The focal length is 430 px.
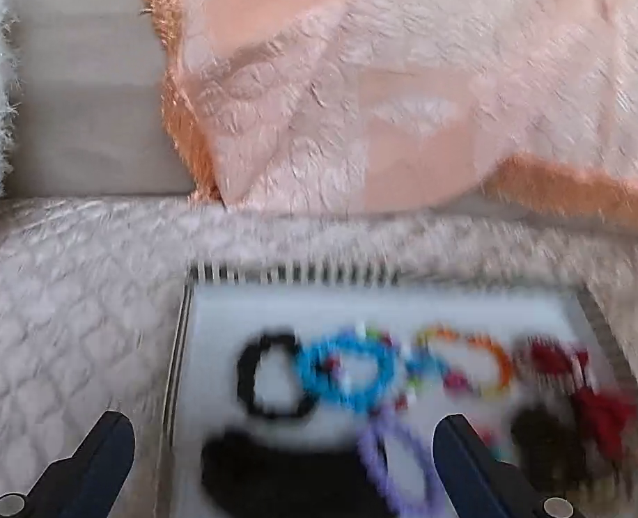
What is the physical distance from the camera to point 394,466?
22.9 centimetres

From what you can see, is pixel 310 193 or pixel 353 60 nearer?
pixel 353 60

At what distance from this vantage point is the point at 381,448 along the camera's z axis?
0.232 m

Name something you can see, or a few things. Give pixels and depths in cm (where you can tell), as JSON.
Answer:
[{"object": "red bow", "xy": [600, 410], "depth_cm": 24.1}, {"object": "orange-rainbow bracelet", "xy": [471, 361]}, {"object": "blue bead bracelet", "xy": [349, 372]}, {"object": "black scrunchie", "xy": [272, 375], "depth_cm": 26.6}, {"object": "peach fringed cloth", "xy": [429, 65], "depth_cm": 33.8}, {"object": "purple bracelet", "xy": [394, 469]}]

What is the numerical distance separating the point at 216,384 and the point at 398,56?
0.982 feet

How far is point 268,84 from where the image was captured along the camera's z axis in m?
0.337

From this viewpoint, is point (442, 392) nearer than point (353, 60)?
Yes

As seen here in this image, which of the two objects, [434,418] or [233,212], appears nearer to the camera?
[434,418]

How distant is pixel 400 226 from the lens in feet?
1.354

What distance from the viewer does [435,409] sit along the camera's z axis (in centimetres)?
26.1

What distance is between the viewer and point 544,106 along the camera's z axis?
0.341 m

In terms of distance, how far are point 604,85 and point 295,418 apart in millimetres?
413

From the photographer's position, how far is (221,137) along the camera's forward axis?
14.57 inches

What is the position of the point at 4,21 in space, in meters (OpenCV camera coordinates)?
(-0.271, -0.228, 0.267)

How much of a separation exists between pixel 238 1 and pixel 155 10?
83 millimetres

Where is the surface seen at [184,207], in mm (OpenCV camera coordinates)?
(-130, -52, 406)

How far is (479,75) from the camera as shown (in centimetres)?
33.3
